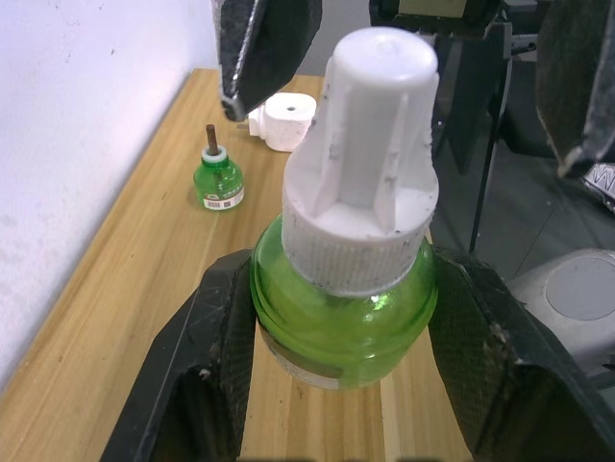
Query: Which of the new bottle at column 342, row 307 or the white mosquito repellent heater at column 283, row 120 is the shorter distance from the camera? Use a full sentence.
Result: For the new bottle at column 342, row 307 versus the white mosquito repellent heater at column 283, row 120, closer to the camera is the new bottle.
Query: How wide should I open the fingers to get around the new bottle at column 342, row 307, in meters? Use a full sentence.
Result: A gripper closing on the new bottle at column 342, row 307 needs an opening of about 0.025 meters.
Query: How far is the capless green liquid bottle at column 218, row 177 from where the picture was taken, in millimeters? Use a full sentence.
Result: The distance between the lens and the capless green liquid bottle at column 218, row 177 is 335 millimeters.
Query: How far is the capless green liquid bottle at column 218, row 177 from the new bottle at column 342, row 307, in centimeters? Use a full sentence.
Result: Taking depth into account, the capless green liquid bottle at column 218, row 177 and the new bottle at column 342, row 307 are 28.3 centimeters apart.
